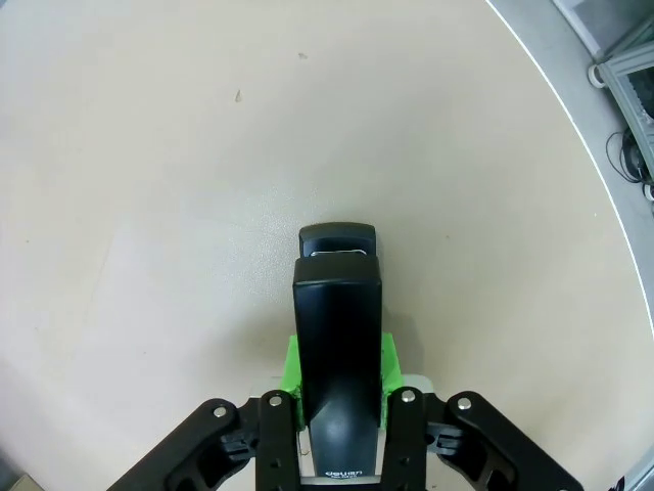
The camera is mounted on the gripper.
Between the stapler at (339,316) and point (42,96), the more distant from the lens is point (42,96).
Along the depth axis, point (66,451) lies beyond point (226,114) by 3.5cm.
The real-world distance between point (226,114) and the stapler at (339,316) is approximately 10.2cm.
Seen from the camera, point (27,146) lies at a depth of 14.8cm.
